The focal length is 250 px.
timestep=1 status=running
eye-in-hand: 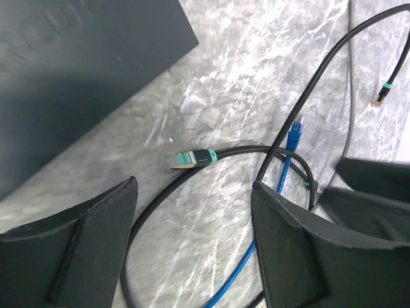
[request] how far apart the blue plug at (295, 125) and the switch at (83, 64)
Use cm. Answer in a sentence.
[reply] Going straight from the blue plug at (295, 125) to the switch at (83, 64) covers 21.3 cm.
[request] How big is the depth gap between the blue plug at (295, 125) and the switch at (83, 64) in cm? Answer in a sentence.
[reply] Compared with the switch at (83, 64), the blue plug at (295, 125) is farther from the lens by 13.8 cm.
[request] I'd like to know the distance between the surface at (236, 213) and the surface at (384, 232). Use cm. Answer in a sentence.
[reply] From the surface at (236, 213) to the surface at (384, 232) it is 14.7 cm.
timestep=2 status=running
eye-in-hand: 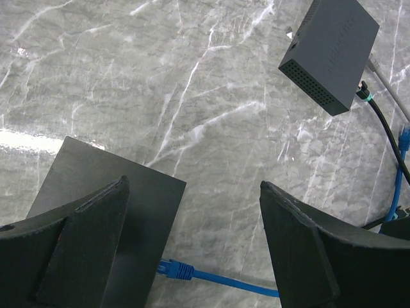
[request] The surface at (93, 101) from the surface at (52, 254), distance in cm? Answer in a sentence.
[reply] From the surface at (93, 101) to the surface at (52, 254) it is 16.8 cm.
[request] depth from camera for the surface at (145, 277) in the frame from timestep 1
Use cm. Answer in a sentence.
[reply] From where the picture was taken, the surface at (145, 277) in the frame from timestep 1 is about 21.9 cm away.
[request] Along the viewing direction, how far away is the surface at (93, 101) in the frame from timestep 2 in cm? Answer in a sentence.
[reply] Looking through the camera, the surface at (93, 101) in the frame from timestep 2 is about 21.6 cm away.
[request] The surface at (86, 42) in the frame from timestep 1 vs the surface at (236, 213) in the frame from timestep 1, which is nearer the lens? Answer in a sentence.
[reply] From the camera's viewpoint, the closer of the surface at (86, 42) in the frame from timestep 1 and the surface at (236, 213) in the frame from timestep 1 is the surface at (86, 42) in the frame from timestep 1.
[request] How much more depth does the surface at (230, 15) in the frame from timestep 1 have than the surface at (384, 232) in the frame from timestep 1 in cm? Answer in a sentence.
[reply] Relative to the camera, the surface at (230, 15) in the frame from timestep 1 is deeper than the surface at (384, 232) in the frame from timestep 1 by 6.5 cm.
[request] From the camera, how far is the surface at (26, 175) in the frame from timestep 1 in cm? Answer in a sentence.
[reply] The camera is separated from the surface at (26, 175) in the frame from timestep 1 by 12.8 cm.
